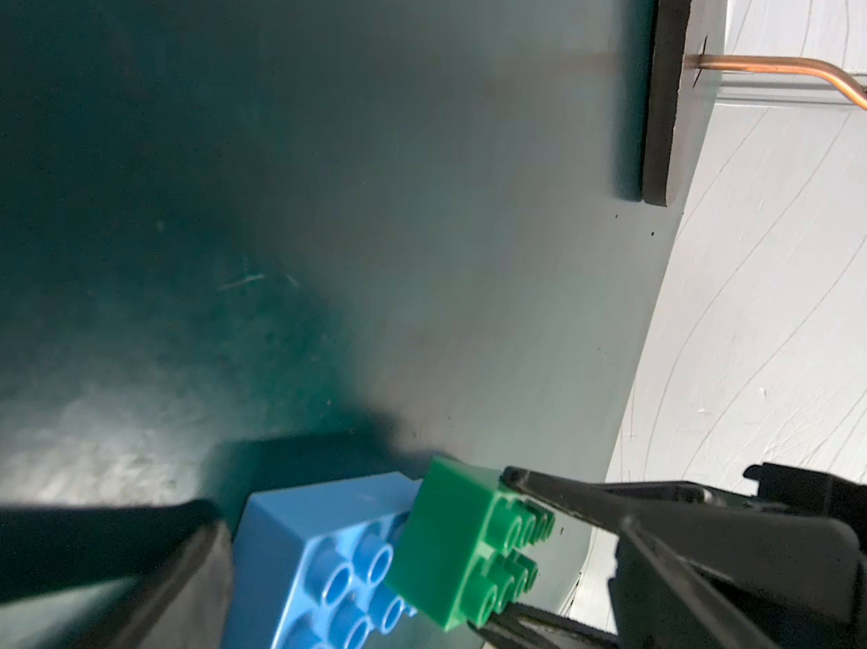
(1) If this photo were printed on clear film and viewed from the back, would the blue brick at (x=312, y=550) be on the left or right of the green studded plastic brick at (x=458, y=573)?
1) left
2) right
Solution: 2
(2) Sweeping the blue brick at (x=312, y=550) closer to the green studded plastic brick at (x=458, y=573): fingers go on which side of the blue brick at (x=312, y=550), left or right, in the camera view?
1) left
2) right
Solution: 1
